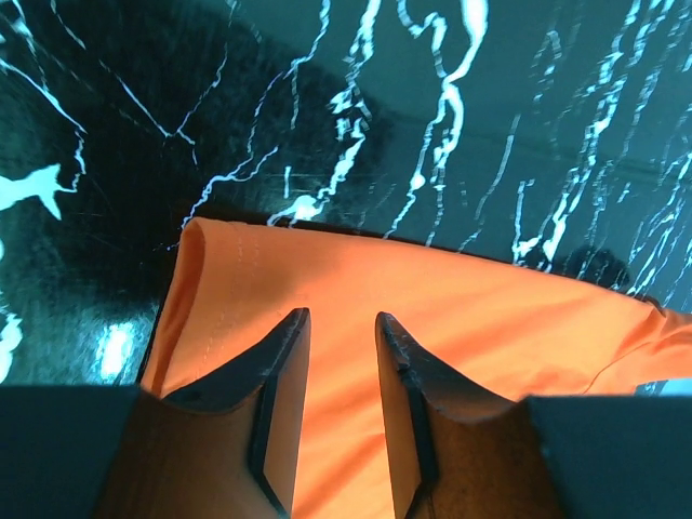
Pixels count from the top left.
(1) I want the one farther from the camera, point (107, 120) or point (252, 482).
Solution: point (107, 120)
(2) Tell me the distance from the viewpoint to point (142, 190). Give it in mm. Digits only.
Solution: 123
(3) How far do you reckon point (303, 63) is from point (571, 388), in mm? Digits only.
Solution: 373
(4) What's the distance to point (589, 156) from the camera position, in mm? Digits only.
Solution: 259
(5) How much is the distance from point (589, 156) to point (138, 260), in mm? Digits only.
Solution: 259
